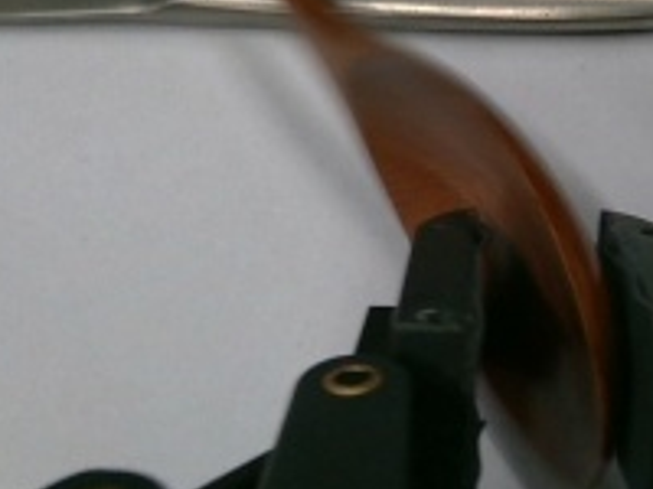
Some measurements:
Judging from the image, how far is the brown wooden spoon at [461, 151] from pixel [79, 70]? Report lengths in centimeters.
~9 cm
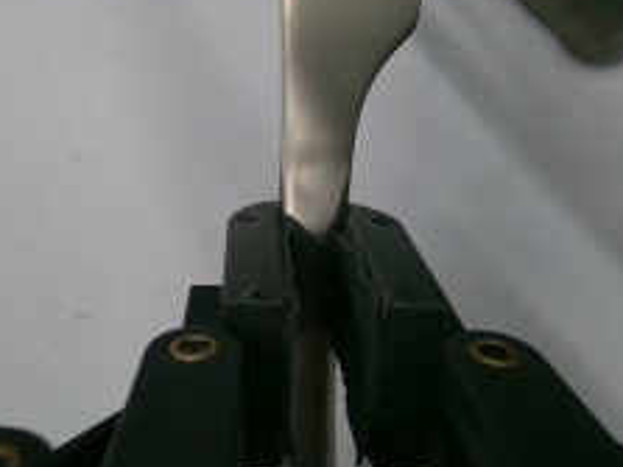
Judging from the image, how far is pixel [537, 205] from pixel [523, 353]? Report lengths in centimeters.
~10 cm
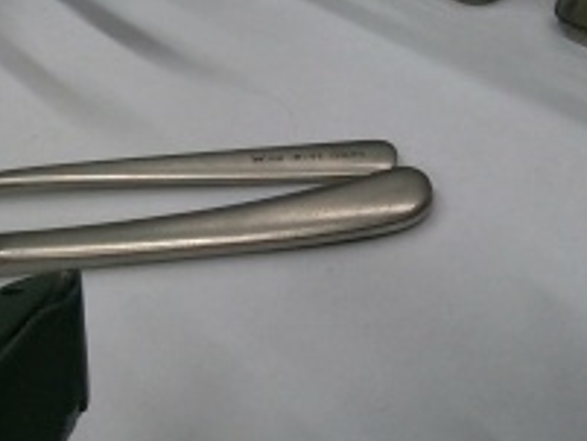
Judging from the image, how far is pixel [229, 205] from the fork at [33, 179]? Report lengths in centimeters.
~6 cm
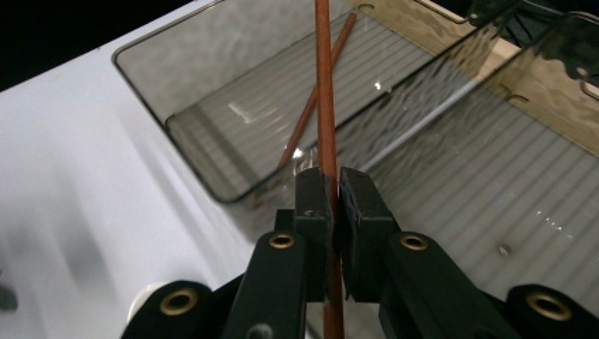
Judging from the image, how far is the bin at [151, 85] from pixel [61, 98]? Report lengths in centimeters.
~13 cm
